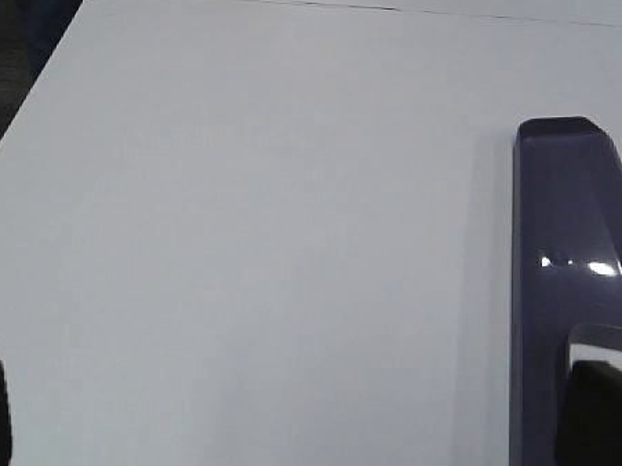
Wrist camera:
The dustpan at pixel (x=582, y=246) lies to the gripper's right.
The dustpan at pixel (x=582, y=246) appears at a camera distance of 45.0 cm.
